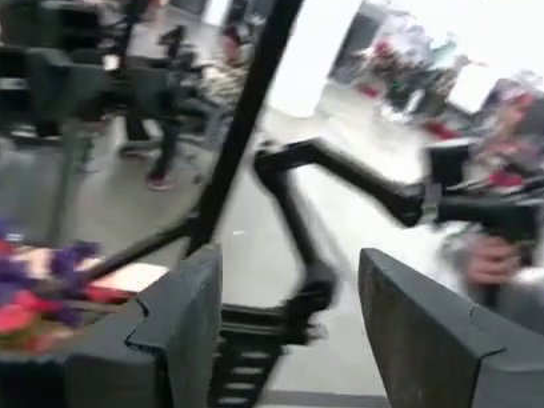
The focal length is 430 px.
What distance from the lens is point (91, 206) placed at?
2.494 metres

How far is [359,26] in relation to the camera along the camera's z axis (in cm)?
512.0

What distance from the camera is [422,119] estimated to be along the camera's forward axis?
5.203 metres

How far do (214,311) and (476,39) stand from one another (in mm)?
5288

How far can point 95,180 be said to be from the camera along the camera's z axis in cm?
274.4

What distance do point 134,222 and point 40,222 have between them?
514 mm

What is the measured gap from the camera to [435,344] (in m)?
0.071

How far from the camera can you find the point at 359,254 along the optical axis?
3.232 meters

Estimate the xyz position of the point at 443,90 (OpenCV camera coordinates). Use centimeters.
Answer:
(193.1, -129.1, 490.2)

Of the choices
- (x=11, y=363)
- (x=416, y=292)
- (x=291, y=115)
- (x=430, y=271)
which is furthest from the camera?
(x=291, y=115)

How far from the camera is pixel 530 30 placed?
421.3cm

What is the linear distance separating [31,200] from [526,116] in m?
3.561

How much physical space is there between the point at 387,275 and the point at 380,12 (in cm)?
561.8

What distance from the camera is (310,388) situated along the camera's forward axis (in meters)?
1.904

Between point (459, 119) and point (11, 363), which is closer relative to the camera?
point (11, 363)

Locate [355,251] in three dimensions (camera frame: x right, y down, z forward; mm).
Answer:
(613, 348, 3235)

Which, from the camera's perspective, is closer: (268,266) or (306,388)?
(306,388)

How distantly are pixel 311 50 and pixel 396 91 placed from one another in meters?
1.177

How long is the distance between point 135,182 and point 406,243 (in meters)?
2.266

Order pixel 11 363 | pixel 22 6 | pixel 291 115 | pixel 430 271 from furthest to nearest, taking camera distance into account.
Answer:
pixel 291 115
pixel 430 271
pixel 22 6
pixel 11 363

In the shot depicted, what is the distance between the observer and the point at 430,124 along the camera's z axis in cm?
517.6

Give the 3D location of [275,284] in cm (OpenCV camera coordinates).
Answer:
(1.6, 46.4, 251.2)

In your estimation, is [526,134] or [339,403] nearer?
[339,403]
